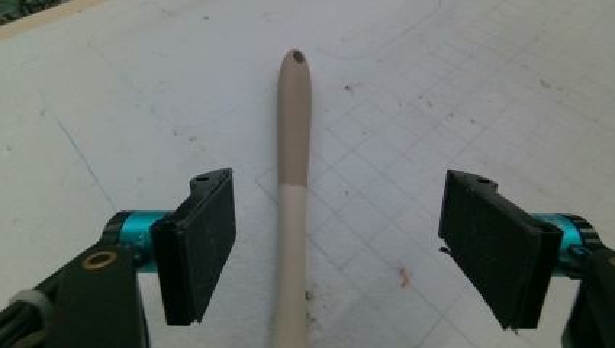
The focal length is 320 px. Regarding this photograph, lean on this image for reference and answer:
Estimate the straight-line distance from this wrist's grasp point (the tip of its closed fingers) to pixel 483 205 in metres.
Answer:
0.05

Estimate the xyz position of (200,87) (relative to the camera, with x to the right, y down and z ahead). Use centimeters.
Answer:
(-8.0, -6.4, 23.5)

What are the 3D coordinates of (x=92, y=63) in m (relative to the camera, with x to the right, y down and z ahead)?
(-0.175, -0.090, 0.253)

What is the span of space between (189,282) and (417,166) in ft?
0.51

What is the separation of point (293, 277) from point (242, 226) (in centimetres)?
4.0

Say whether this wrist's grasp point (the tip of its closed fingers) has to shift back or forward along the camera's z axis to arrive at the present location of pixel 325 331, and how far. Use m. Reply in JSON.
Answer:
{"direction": "forward", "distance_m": 0.030}

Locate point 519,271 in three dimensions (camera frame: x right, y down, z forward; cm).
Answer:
(4.6, 2.1, 6.8)

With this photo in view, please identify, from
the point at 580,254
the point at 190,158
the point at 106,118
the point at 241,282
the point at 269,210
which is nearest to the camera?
the point at 580,254

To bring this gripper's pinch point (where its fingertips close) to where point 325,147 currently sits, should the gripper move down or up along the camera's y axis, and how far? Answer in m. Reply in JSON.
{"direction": "up", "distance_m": 0.025}

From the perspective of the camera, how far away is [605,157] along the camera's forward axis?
0.19 meters

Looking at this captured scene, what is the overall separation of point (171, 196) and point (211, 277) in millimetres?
115

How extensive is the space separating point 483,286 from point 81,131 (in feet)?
0.81

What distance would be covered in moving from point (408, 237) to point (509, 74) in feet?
0.54

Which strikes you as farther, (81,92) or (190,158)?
(81,92)

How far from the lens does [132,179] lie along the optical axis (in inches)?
7.53

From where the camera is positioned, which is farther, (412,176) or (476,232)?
(412,176)

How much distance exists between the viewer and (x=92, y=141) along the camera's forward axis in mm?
208

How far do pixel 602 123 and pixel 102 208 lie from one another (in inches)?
12.65

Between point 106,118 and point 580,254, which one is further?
point 106,118

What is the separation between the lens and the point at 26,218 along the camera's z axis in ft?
0.58

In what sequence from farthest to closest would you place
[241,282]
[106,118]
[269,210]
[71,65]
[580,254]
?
[71,65] → [106,118] → [269,210] → [241,282] → [580,254]

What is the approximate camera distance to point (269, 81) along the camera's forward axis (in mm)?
237

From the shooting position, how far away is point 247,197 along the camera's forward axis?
18.3 cm

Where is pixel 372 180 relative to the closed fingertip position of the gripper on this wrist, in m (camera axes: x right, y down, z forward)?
(0.029, -0.003, 0.074)

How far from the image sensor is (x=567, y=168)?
190mm

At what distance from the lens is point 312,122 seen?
214mm

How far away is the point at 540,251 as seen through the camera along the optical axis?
2.55 inches
